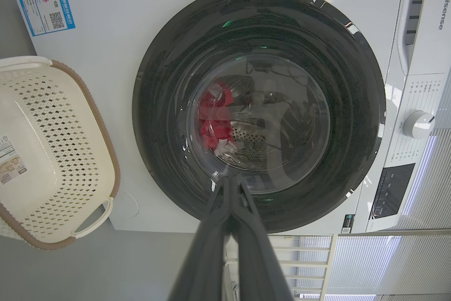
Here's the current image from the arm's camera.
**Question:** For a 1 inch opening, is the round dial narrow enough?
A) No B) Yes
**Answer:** A) No

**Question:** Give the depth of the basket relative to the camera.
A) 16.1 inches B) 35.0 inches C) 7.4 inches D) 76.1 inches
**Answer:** A) 16.1 inches

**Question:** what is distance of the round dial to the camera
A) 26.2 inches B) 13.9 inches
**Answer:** B) 13.9 inches

